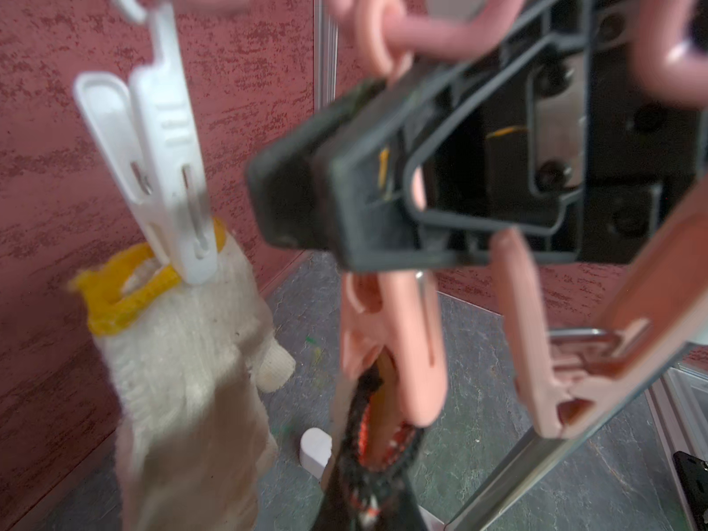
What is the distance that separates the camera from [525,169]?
0.074 metres

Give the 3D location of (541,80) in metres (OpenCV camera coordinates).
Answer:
(0.046, -0.042, 0.070)

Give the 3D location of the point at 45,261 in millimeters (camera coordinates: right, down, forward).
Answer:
(-287, -4, 291)

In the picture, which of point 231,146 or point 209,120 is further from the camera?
point 231,146

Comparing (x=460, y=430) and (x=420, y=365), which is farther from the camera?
(x=460, y=430)

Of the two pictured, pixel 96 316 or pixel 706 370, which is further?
pixel 706 370

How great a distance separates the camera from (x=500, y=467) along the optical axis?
0.710ft

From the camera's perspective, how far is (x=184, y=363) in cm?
10.3

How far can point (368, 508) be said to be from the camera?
0.062 metres

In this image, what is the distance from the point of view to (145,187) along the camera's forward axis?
0.276 feet

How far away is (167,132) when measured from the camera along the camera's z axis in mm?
77

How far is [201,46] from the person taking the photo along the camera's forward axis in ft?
1.181

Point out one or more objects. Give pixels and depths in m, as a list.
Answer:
- white clip [166, 151]: 0.079 m
- pink clip [396, 344]: 0.060 m
- off-white glove [184, 349]: 0.102 m

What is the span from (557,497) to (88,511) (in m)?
0.575

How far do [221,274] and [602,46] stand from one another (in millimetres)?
131

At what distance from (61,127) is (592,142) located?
14.98 inches

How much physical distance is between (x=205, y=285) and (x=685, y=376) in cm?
85.1

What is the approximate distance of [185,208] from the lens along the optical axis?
88 millimetres
